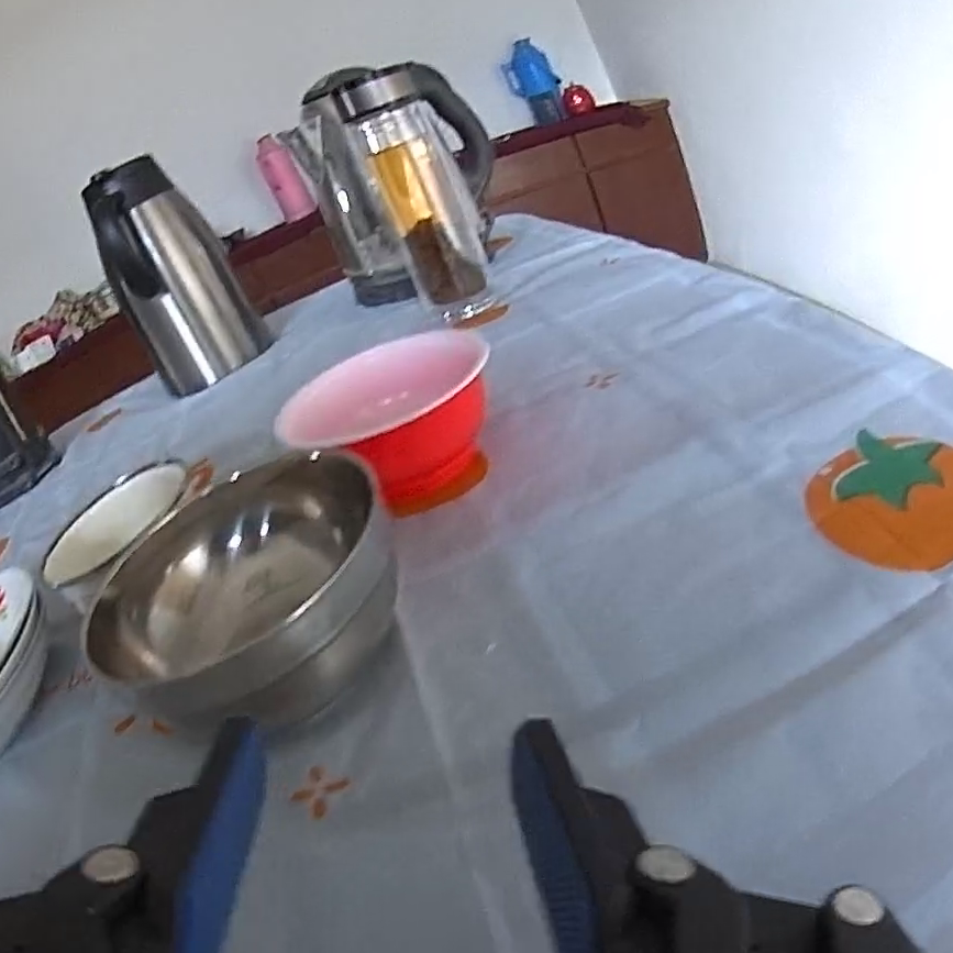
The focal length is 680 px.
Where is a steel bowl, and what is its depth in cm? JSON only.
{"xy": [242, 586], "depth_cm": 27.1}
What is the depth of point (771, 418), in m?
0.27
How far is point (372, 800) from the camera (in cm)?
20.7
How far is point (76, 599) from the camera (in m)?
0.33
